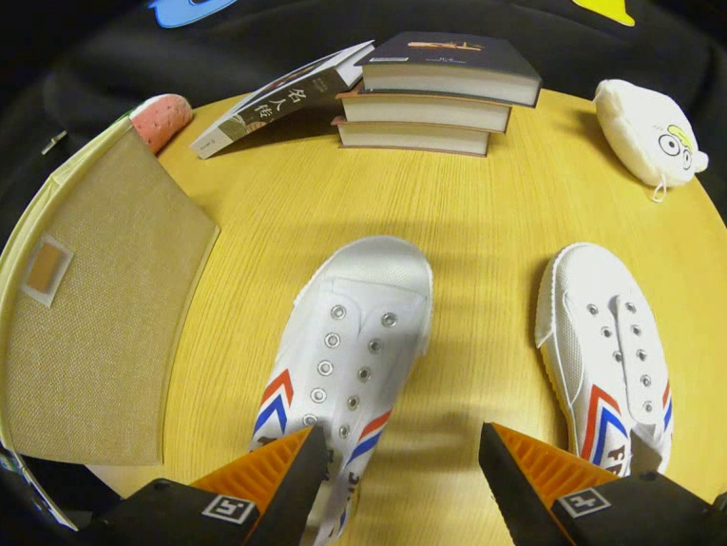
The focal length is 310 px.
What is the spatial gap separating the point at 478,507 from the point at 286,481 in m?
0.156

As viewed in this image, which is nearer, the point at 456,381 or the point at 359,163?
the point at 456,381

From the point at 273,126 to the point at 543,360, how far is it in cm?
48.9

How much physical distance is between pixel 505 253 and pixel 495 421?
154mm

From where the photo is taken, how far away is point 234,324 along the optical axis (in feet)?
0.826

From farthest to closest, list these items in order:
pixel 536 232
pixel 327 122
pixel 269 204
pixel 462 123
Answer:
pixel 327 122, pixel 269 204, pixel 462 123, pixel 536 232

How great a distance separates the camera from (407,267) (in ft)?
0.645

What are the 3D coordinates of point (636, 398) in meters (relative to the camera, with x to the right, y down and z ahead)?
(0.163, 0.082, 0.119)

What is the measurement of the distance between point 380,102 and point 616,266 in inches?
10.89

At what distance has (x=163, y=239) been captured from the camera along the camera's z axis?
22.9 cm

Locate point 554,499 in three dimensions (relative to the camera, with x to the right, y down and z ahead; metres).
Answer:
(0.057, 0.079, 0.057)

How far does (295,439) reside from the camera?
120 mm

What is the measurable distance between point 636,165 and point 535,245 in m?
0.220

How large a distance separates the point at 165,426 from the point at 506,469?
0.281m

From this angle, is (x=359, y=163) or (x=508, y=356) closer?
(x=508, y=356)

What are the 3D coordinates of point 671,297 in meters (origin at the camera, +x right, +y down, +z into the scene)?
(0.283, 0.014, 0.183)

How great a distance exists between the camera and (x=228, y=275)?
0.282 metres

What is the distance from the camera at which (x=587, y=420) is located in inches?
4.94

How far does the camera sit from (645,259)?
0.210 m

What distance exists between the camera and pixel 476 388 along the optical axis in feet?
0.628

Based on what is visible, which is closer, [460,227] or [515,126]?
[460,227]

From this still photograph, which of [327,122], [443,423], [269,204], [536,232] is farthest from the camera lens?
[327,122]

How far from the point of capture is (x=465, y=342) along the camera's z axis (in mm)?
210
